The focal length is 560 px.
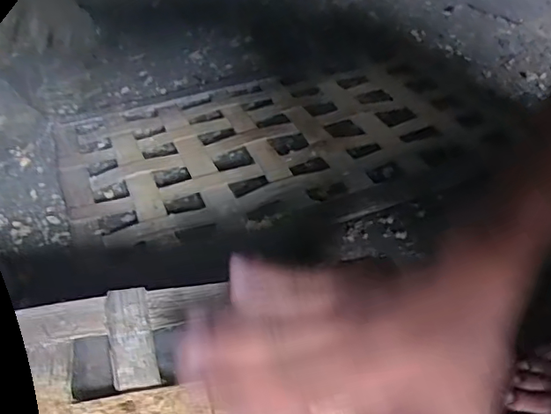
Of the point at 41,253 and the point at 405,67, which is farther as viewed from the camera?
the point at 405,67

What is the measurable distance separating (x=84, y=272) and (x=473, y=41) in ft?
2.230

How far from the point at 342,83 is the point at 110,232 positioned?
15.07 inches

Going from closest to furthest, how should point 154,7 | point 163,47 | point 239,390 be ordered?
1. point 239,390
2. point 163,47
3. point 154,7

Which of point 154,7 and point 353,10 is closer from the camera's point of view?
point 353,10

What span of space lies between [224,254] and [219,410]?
264 millimetres

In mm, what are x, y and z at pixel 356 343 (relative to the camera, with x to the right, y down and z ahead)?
(43, 73, 298)

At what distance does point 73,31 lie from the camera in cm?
91.2

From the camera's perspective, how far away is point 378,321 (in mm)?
304

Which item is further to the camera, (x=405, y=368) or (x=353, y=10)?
(x=353, y=10)

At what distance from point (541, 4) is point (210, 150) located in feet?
2.187

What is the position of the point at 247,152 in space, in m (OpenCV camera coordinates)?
(-0.032, -0.063, 0.650)

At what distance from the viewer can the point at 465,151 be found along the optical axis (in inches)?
24.53

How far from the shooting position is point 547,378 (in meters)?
0.396

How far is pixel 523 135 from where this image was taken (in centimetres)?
62.6

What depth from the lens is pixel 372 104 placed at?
0.727 metres

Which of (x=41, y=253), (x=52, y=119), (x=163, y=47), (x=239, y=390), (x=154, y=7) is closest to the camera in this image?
(x=239, y=390)

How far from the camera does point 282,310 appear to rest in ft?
1.030

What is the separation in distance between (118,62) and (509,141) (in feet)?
1.939

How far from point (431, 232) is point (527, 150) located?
0.508ft

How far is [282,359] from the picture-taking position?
293 mm

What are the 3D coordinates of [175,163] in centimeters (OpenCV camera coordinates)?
(-11.5, -5.0, 64.2)

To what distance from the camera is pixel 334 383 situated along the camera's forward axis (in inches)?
11.53
